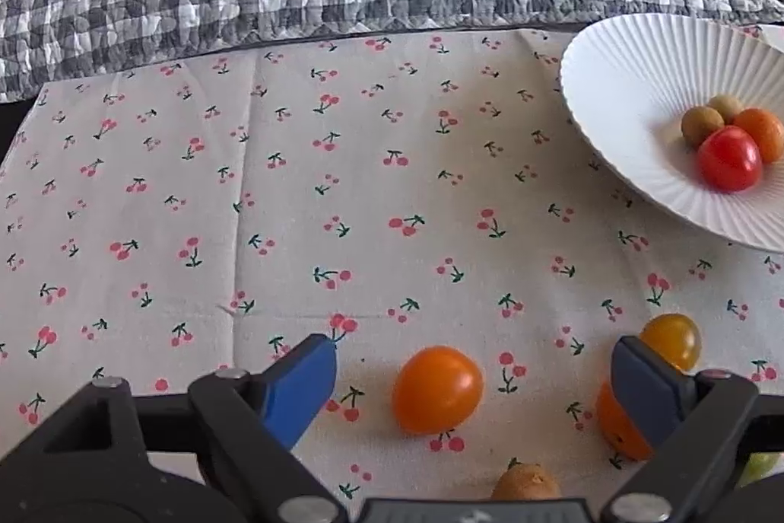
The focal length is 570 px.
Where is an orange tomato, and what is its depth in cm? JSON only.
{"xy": [438, 388], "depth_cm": 20.8}
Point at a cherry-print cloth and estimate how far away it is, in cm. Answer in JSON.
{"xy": [328, 172], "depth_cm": 30.7}
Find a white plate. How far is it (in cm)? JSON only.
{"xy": [642, 79], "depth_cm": 35.7}
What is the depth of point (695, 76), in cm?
36.9
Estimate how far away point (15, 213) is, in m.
0.263
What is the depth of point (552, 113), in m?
0.351
